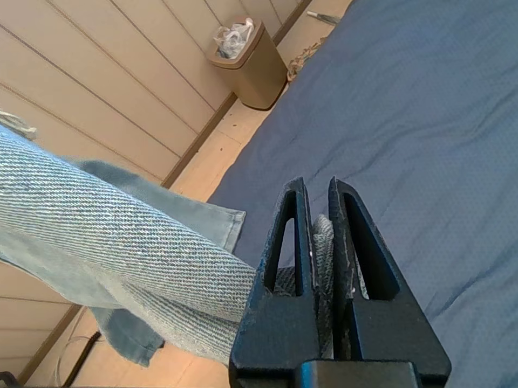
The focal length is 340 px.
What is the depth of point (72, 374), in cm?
136.2
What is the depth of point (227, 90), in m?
1.589
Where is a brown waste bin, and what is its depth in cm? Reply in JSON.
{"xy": [253, 73], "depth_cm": 138.6}
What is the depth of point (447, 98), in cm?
56.6
